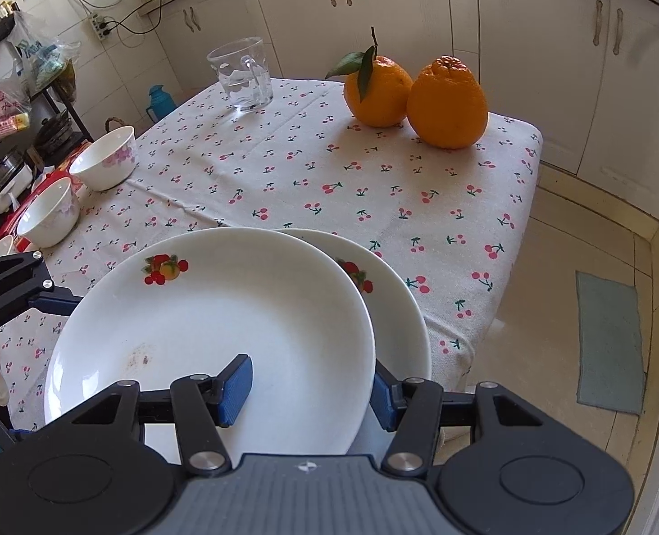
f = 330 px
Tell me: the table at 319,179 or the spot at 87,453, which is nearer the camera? the spot at 87,453
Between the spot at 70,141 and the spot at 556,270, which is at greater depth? the spot at 70,141
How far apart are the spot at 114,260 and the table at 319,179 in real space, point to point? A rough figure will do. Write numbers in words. twenty-three centimetres
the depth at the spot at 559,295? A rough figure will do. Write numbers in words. seventy-six centimetres
